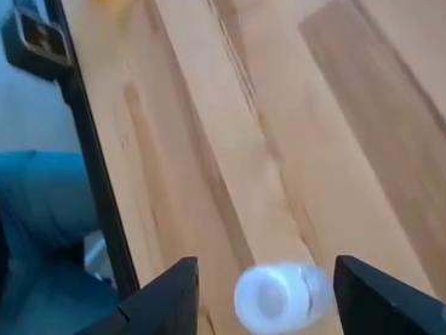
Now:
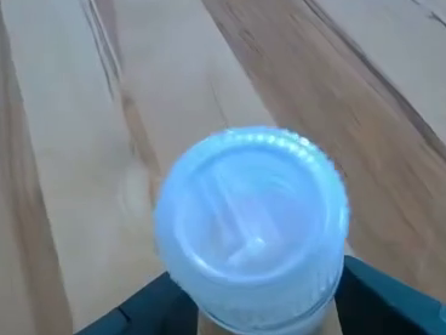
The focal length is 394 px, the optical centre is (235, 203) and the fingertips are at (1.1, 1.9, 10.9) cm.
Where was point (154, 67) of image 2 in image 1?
[273, 88]
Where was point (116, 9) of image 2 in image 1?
[245, 45]
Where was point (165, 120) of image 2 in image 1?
[284, 128]
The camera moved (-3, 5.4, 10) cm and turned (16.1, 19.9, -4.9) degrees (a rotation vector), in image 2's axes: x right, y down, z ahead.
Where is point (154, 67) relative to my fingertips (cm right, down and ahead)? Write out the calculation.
Same point in image 1: (273, 88)
Lens distortion: small
Without the rotation = (273, 88) rotated by (-16.1, -19.9, 4.9) degrees = (139, 199)
Shift in y = 199 − 67 = 132 px
Pixels from centre = 199 − 203 = -4 px
Depth = (focal length × move down − pixels from centre × move ahead) / shift = (394 × 5.4 − (-4) × 10) / 132 = (2127.6 − (-40)) / 132 = 2167.6 / 132 = 16.4 cm
Right of the camera = (x − centre x) × depth / focal length = (154 − 235) × 16.4 / 394 = -3.4 cm
Down from the camera = (y − centre y) × depth / focal length = (67 − 203) × 16.4 / 394 = -5.7 cm
From the fingertips = (right, down, depth) − fingertips = (-3.4, -5.7, 16.4) − (1.1, 1.9, 10.9) = (-4.5, -7.6, 5.5) cm
Between the fingers? no
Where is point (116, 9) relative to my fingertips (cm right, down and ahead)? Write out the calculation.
Same point in image 1: (245, 45)
Lens distortion: small
Without the rotation = (245, 45) rotated by (-16.1, -19.9, 4.9) degrees = (116, 155)
Shift in y = 155 − 9 = 146 px
Pixels from centre = 155 − 203 = -48 px
Depth = (focal length × move down − pixels from centre × move ahead) / shift = (394 × 5.4 − (-48) × 10) / 146 = (2127.6 − (-480)) / 146 = 2607.6 / 146 = 17.9 cm
Right of the camera = (x − centre x) × depth / focal length = (116 − 235) × 17.9 / 394 = -5.4 cm
Down from the camera = (y − centre y) × depth / focal length = (9 − 203) × 17.9 / 394 = -8.8 cm
From the fingertips = (right, down, depth) − fingertips = (-5.4, -8.8, 17.9) − (1.1, 1.9, 10.9) = (-6.5, -10.7, 7.0) cm
Between the fingers? no
